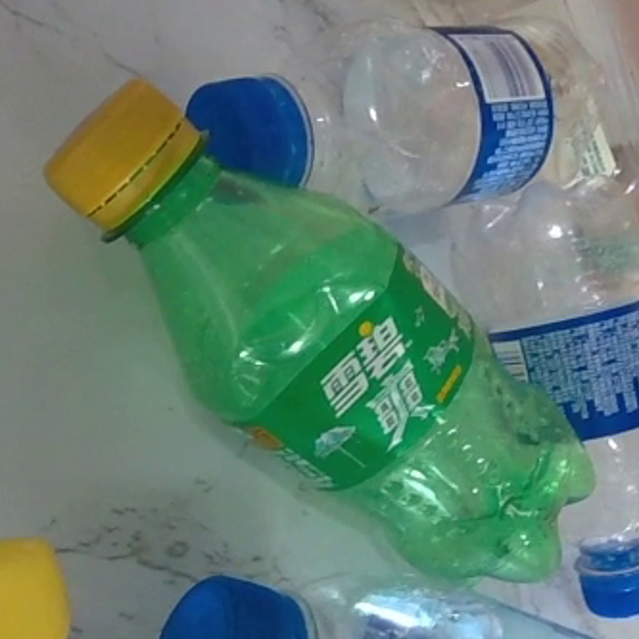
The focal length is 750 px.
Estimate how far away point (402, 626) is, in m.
0.17
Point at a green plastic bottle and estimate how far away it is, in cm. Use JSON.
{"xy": [317, 338], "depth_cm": 16.1}
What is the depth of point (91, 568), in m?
0.17
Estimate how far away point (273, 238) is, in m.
0.16
